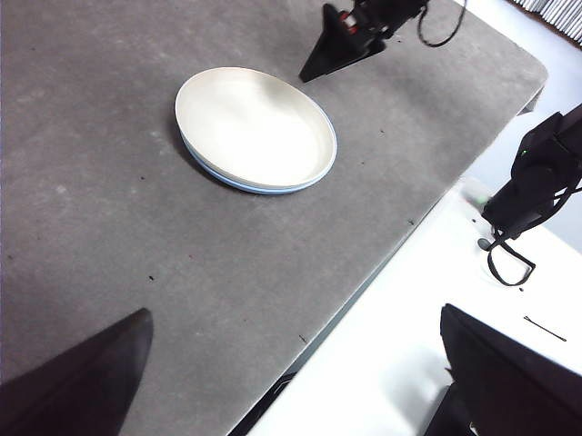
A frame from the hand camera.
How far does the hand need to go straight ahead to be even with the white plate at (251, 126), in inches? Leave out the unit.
17.3
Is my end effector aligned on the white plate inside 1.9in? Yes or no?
no
